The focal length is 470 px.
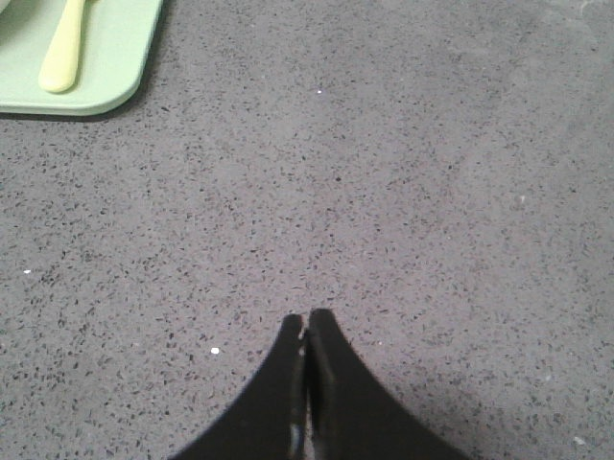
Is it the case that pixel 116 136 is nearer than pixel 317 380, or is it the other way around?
pixel 317 380

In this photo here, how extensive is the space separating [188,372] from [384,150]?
0.586 feet

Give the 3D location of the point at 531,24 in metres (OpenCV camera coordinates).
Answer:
(0.192, -0.164, 0.402)

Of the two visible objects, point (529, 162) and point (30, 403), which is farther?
point (529, 162)

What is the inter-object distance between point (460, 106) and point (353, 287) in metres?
0.168

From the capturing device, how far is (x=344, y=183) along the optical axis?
288 mm

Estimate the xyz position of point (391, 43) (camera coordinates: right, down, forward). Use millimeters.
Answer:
(69, -138, 373)

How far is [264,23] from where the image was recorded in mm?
377

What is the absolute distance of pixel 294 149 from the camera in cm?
30.1

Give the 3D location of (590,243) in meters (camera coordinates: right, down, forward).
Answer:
(0.165, 0.014, 0.274)

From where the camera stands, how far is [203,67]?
341 millimetres

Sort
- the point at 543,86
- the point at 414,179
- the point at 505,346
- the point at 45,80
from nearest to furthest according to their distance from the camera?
the point at 505,346 < the point at 414,179 < the point at 45,80 < the point at 543,86

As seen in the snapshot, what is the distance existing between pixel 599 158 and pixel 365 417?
31.5 centimetres

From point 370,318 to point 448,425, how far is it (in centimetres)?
5.8

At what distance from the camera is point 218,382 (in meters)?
0.215

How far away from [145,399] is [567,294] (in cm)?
21.9

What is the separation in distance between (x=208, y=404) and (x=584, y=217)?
23.8 cm

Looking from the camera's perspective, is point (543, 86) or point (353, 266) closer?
point (353, 266)

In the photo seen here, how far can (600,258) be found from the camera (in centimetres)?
26.9

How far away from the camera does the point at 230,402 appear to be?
0.211m

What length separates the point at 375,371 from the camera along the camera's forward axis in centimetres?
22.4

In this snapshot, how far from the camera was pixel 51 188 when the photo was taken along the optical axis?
27.1 centimetres

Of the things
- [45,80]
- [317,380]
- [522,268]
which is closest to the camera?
[317,380]
